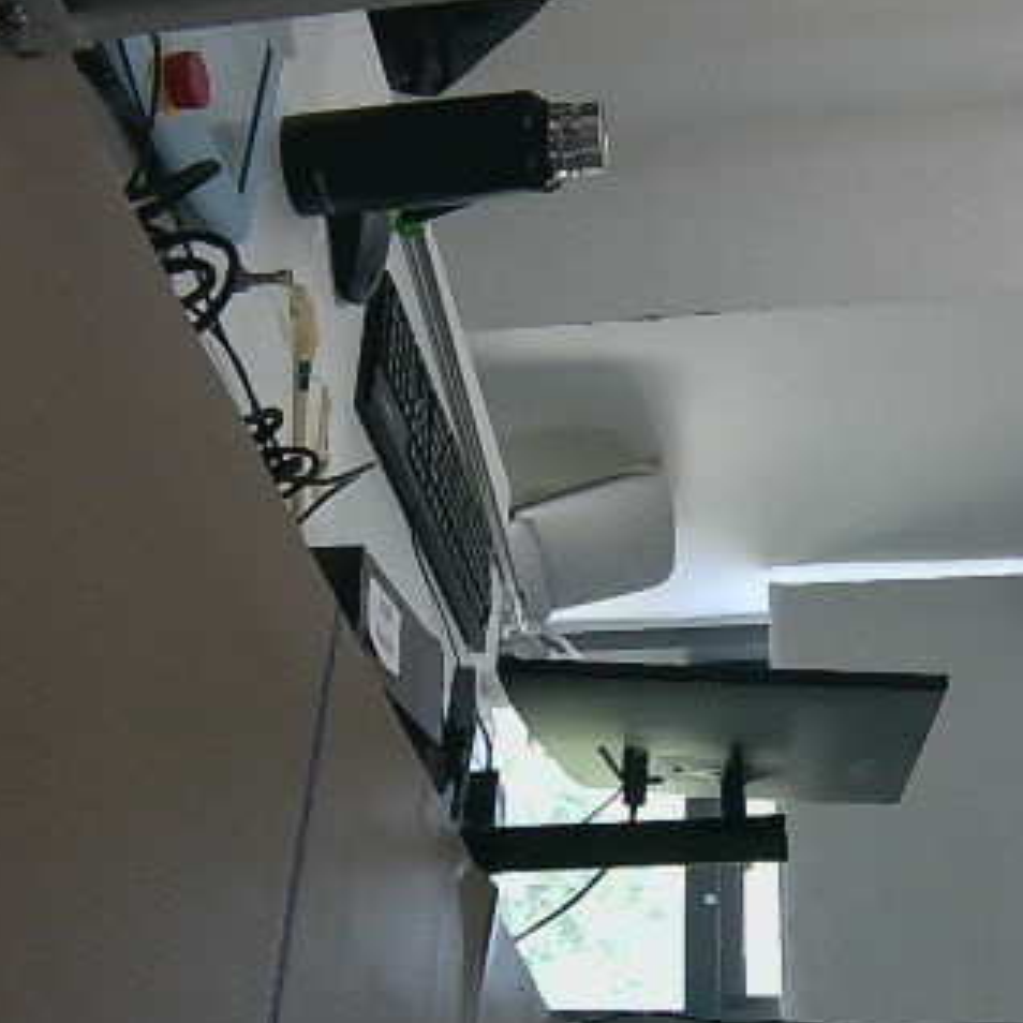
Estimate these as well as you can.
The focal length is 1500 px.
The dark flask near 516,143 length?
22.4cm.
